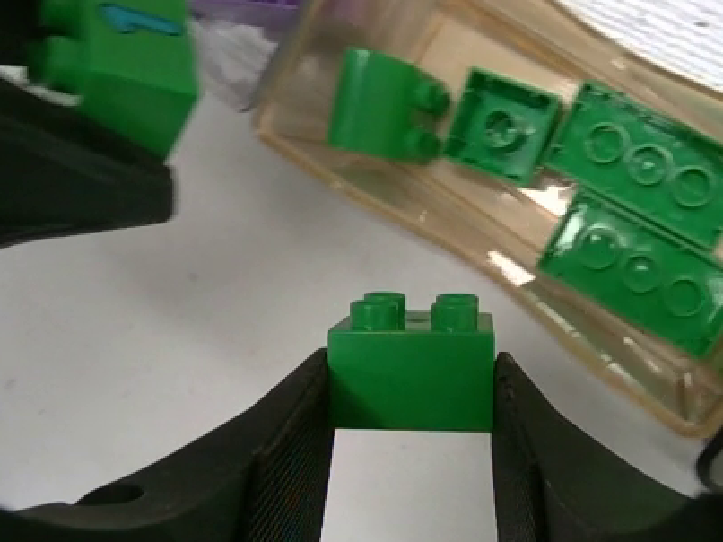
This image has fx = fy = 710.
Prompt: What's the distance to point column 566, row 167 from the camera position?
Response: 235 mm

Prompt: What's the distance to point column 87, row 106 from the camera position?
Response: 128 mm

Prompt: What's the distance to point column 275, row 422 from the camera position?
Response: 105 mm

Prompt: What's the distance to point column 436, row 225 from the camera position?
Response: 267 mm

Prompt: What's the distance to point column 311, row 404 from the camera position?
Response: 119 mm

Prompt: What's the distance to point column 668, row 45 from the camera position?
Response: 229 mm

